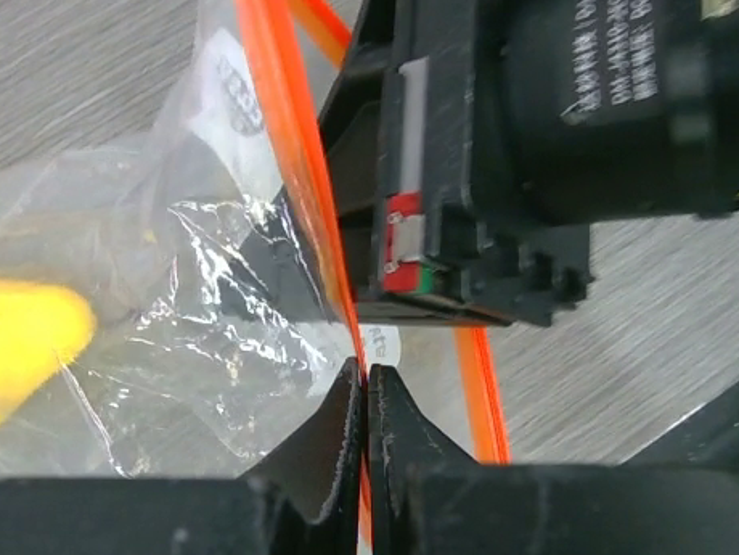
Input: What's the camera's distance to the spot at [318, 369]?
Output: 10.5 inches
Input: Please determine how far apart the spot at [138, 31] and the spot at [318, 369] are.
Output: 7.3 inches
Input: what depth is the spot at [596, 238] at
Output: 12.2 inches
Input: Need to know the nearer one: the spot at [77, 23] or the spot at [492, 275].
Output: the spot at [492, 275]
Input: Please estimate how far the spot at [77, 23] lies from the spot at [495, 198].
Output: 10.6 inches
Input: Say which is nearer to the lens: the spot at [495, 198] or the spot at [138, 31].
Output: the spot at [495, 198]
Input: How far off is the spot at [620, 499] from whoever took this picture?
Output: 1.3 inches
